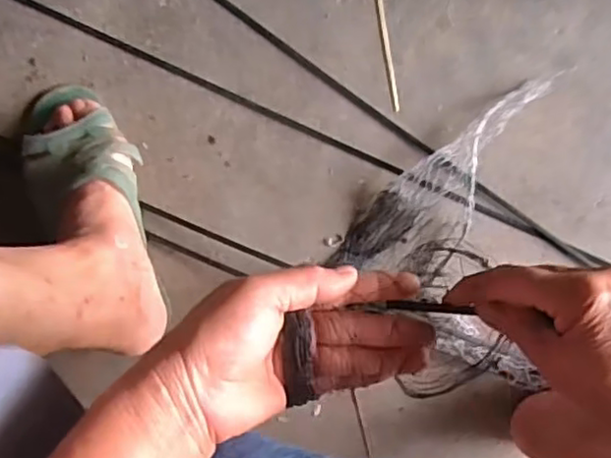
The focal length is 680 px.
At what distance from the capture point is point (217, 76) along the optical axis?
60.6 centimetres

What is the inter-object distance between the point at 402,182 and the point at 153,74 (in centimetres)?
23.7

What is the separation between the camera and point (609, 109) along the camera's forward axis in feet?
2.01

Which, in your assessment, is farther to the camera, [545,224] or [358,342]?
[545,224]

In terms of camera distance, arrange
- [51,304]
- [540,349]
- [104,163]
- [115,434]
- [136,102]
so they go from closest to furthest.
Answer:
[115,434], [540,349], [51,304], [104,163], [136,102]

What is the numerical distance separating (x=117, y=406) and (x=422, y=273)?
0.35 metres

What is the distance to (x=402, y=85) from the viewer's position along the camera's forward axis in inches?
24.01

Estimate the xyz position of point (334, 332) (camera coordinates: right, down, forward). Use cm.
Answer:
(1.6, 5.6, 36.2)

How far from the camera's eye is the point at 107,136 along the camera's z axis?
0.57 meters

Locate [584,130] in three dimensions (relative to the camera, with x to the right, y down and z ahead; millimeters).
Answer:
(257, -91, 612)

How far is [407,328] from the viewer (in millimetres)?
369

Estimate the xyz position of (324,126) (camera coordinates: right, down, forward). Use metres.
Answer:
(0.017, -0.091, 0.609)

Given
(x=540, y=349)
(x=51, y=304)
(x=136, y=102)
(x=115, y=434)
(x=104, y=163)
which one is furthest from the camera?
(x=136, y=102)

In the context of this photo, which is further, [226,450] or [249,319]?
[226,450]

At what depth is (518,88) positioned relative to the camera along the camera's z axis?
60.7 centimetres

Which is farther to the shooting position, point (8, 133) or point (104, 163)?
point (8, 133)

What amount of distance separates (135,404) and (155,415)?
1.1 cm

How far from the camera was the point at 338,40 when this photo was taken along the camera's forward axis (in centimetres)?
60.9

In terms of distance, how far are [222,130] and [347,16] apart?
0.15 meters

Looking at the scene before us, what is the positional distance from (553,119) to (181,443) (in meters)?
0.46

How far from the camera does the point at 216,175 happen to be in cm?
60.3

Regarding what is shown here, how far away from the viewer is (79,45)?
60.8 cm

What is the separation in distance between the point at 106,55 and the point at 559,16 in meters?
0.41
